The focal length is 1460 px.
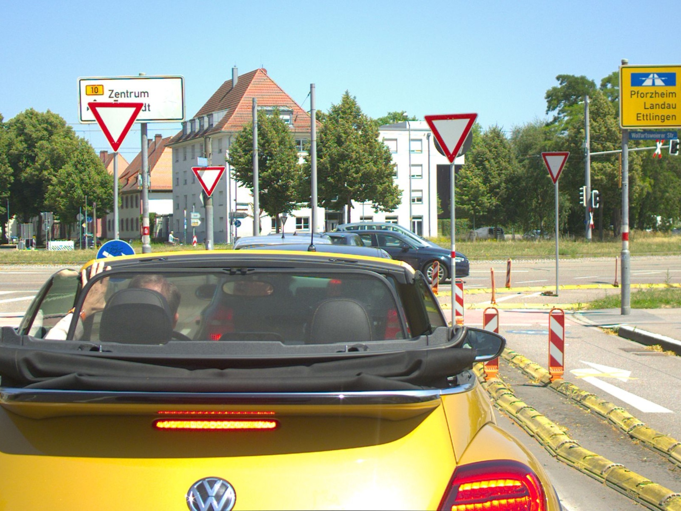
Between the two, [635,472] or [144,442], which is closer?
[144,442]

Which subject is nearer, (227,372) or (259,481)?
(259,481)

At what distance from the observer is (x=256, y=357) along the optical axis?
4.62 metres

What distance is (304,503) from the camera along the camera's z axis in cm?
340

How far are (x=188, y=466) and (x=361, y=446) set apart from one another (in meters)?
0.42

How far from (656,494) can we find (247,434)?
5371mm

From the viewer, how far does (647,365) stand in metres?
17.1

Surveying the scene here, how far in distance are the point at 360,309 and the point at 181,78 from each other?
21.3 m

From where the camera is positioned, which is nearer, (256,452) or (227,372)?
(256,452)

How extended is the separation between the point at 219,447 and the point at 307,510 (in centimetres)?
40

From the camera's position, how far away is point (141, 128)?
839 inches

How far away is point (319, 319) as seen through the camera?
462cm

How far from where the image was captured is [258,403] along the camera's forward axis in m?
3.64

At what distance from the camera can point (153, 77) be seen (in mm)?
25394

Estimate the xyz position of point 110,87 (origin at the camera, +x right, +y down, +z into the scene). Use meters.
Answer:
(-4.00, -2.90, 25.32)

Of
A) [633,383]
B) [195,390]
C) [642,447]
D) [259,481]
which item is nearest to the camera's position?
[259,481]

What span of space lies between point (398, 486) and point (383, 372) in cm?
46

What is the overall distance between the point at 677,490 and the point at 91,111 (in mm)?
17718

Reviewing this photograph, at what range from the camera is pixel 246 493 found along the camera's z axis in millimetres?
3363

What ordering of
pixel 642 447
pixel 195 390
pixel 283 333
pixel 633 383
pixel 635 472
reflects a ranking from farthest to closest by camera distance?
pixel 633 383 > pixel 642 447 > pixel 635 472 > pixel 283 333 > pixel 195 390

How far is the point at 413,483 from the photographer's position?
3439mm

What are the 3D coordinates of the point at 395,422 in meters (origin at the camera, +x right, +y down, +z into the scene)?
(0.13, 0.40, 3.53)

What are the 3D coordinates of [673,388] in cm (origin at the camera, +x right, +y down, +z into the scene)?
(334, 132, 1466)
